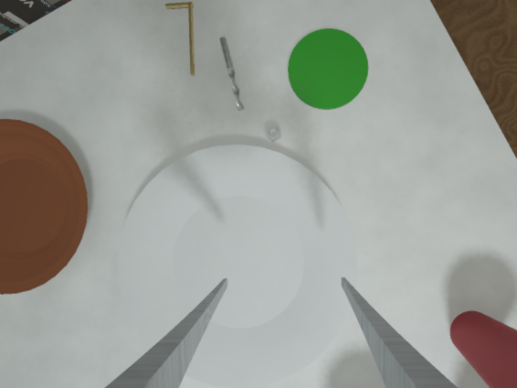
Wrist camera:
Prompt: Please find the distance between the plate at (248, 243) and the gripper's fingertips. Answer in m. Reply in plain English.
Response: Straight-line range from the fingertips to the plate at (248, 243): 0.075 meters.

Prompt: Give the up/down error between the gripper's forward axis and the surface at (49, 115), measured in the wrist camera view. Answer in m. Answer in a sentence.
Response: For the arm to point straight at the surface at (49, 115), its up/down shift in the gripper's own frame is 0.158 meters up.

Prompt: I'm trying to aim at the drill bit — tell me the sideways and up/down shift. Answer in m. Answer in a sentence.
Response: The in-plane displacement between the gripper axis and the drill bit amounts to 0.060 meters to the left and 0.203 meters up.

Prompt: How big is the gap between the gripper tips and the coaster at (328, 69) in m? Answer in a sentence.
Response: The separation between the fingertips and the coaster measures 0.222 meters.

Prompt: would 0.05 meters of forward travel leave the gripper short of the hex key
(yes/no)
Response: yes

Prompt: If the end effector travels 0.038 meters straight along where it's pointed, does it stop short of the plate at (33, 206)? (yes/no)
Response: yes

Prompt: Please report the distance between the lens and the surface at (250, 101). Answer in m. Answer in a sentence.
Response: In camera coordinates, the surface at (250, 101) has a depth of 0.238 meters.

